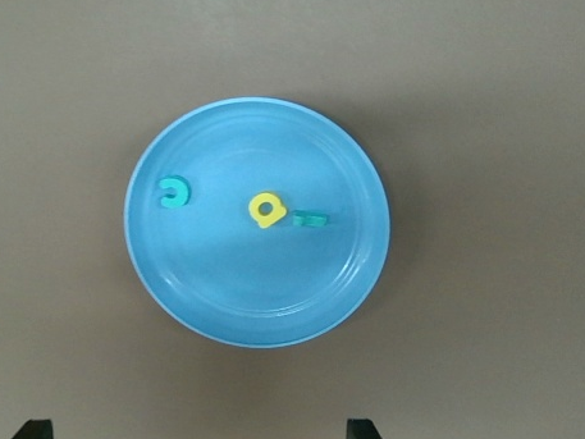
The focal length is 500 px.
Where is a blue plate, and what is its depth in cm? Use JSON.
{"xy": [247, 284], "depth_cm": 40.5}
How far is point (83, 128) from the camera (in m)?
0.382
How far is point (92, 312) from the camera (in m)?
0.441
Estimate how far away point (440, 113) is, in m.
0.347
